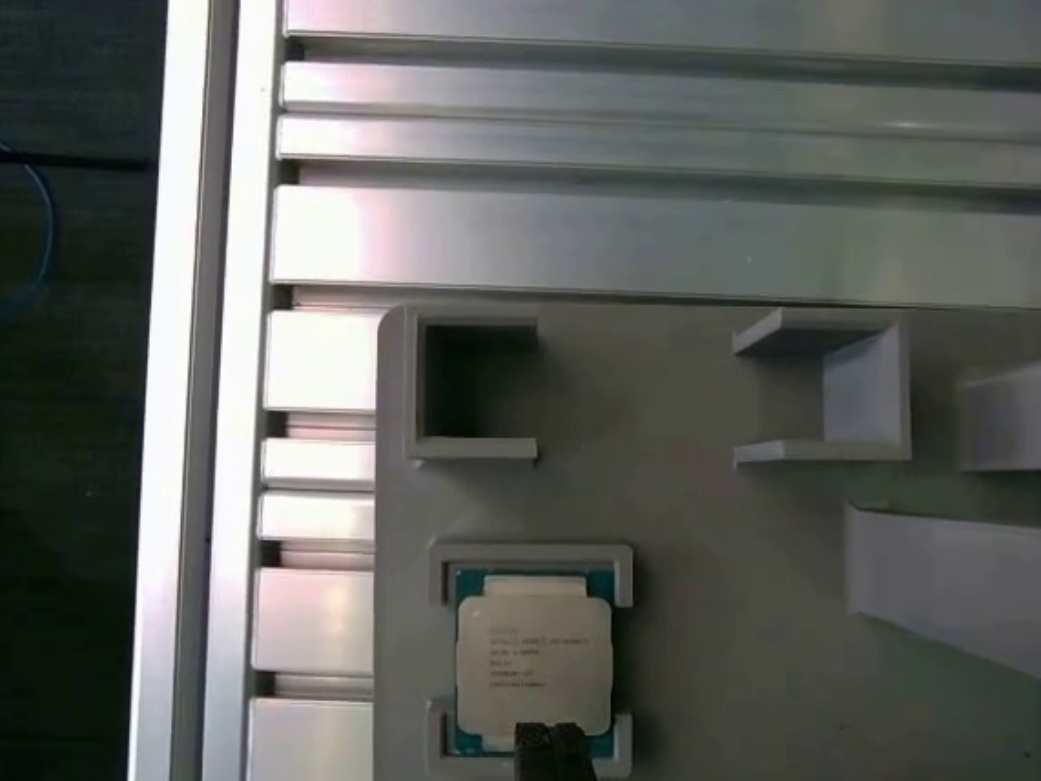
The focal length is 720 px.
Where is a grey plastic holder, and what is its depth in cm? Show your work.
Position in the image: (1030, 418)
Endpoints: (1032, 364), (1032, 469)
Size in pixels = 469 - 364 = 105 px
True size ≈ 2.8 cm
Distance from the camera = focal length × true size / size in pixels = 720 × 2.8 / 105 = 19.2 cm
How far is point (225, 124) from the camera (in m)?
0.227
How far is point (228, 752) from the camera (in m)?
0.219
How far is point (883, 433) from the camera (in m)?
0.183
